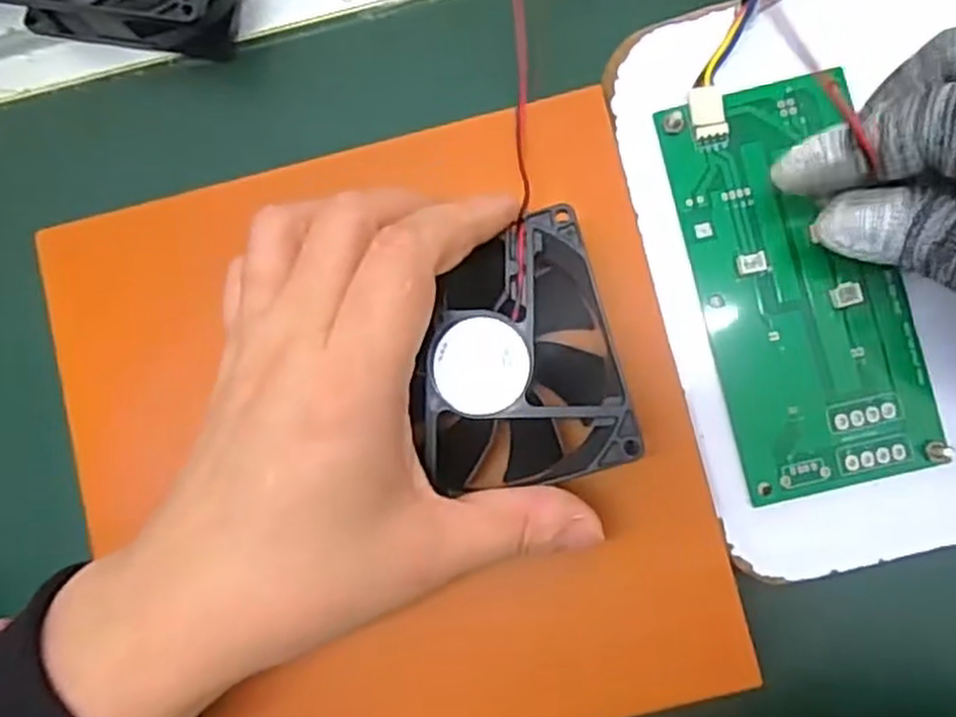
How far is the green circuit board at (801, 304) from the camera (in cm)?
25.9
